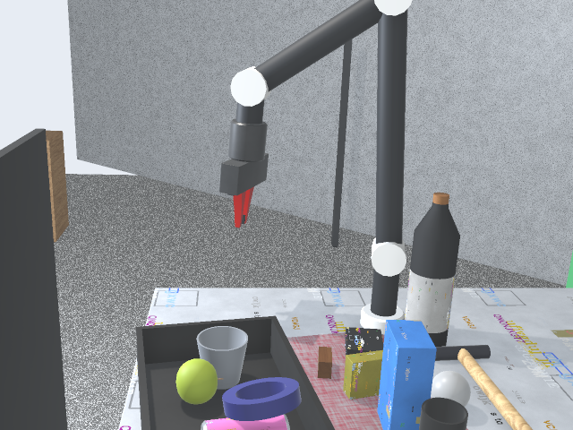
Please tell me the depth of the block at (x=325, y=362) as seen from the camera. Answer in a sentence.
Its depth is about 113.8cm.
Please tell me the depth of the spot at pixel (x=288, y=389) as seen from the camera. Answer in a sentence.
Its depth is about 92.8cm.
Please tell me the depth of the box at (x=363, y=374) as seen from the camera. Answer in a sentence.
Its depth is about 107.8cm.
